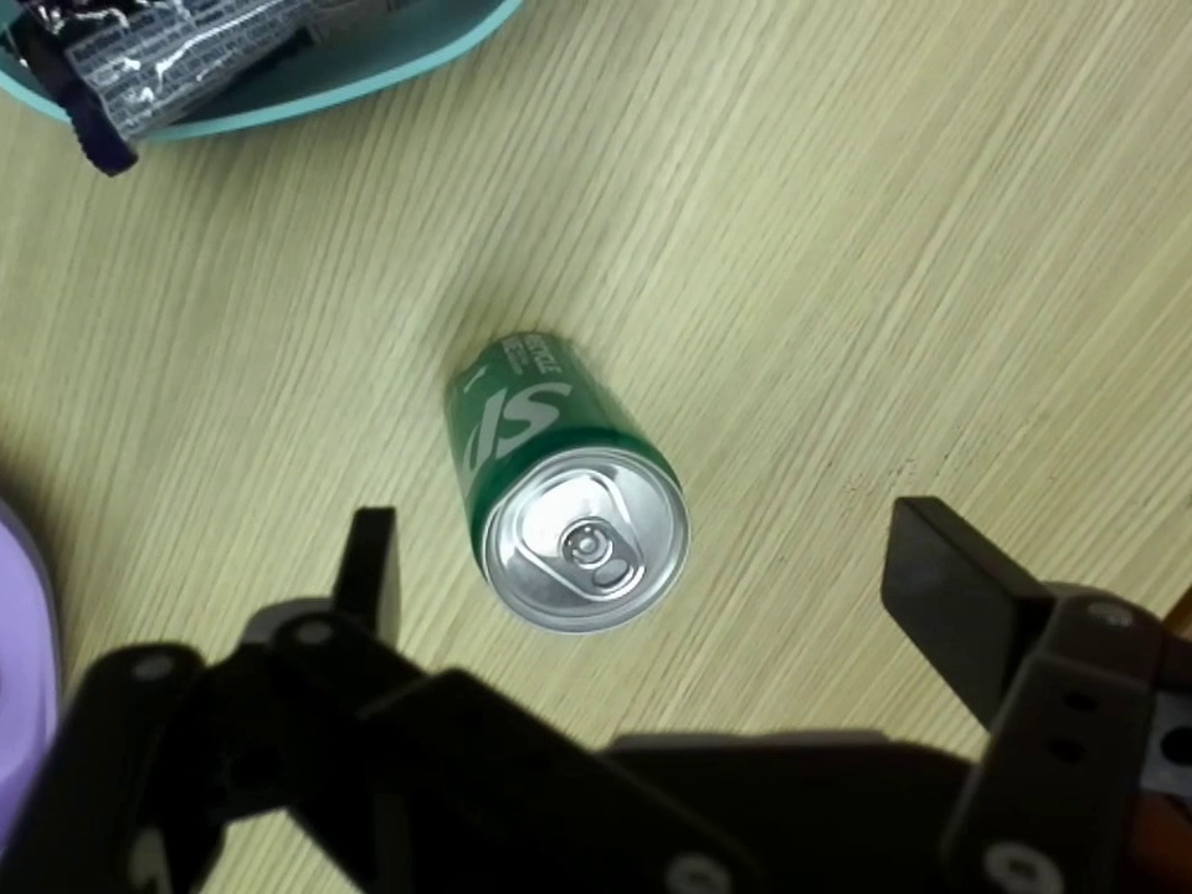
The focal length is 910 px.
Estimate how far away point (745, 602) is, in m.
0.365
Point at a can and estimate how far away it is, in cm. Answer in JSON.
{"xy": [577, 517], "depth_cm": 22.5}
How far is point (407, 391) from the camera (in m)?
0.320
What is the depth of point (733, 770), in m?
0.090
